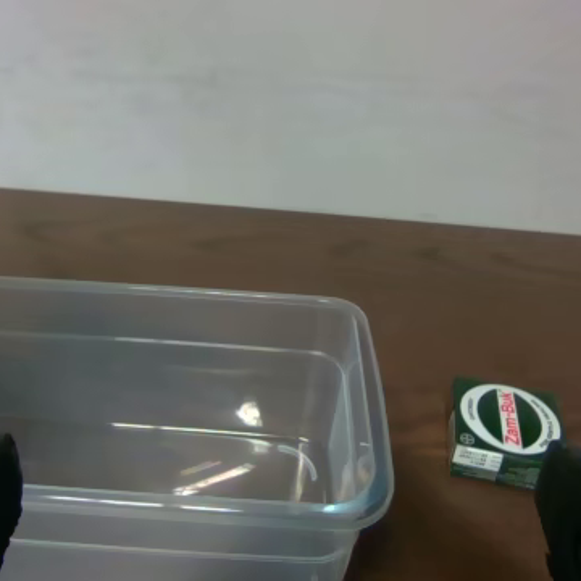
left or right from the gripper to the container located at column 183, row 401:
left
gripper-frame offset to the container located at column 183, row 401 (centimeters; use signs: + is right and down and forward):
(-5.7, 11.7, 18.0)
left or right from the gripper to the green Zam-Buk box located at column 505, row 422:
right
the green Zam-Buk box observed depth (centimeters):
30.1
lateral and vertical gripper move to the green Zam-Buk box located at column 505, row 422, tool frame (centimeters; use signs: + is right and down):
(13.1, 12.4)
